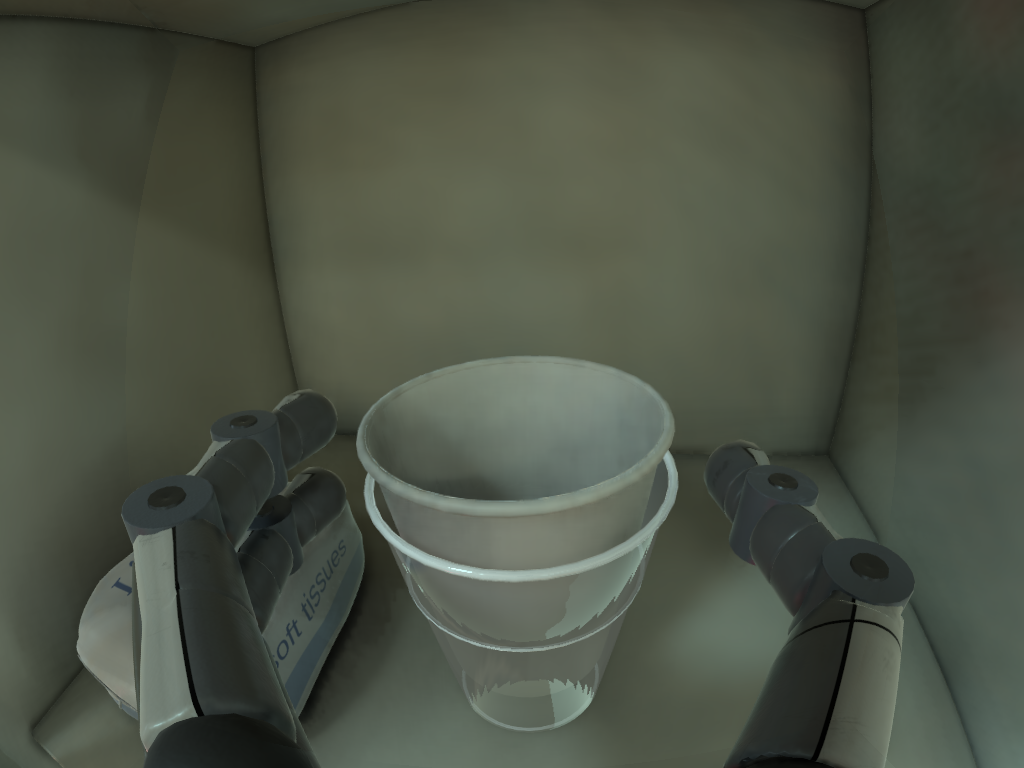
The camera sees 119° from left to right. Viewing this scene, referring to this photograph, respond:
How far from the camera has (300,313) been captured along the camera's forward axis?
1.023 ft

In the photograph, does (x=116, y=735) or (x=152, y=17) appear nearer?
(x=116, y=735)

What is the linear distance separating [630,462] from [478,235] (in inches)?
7.06

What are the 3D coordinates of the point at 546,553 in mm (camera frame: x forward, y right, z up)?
(93, 7, -34)

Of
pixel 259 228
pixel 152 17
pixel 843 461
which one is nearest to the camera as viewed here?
pixel 152 17

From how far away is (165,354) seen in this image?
0.213m

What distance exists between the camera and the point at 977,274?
13.0 cm

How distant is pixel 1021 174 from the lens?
9.4 cm

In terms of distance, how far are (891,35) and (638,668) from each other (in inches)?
12.63

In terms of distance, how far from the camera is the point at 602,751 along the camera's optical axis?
5.16 inches

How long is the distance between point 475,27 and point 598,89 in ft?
0.252

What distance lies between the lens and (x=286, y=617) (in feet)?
0.455

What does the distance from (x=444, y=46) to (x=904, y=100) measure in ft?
0.805

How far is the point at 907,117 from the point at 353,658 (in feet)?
1.158

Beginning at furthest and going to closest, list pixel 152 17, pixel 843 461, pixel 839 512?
pixel 843 461, pixel 839 512, pixel 152 17

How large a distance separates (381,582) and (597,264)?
0.199m

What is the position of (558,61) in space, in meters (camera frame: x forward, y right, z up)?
(0.221, 0.025, 0.171)

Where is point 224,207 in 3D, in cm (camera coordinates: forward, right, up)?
(24.6, -17.2, 10.5)

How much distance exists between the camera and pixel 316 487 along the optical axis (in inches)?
4.74

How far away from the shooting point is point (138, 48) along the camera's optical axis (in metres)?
0.155

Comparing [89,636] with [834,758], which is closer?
[834,758]

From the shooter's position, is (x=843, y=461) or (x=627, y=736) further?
(x=843, y=461)

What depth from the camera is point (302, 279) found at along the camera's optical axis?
301 millimetres
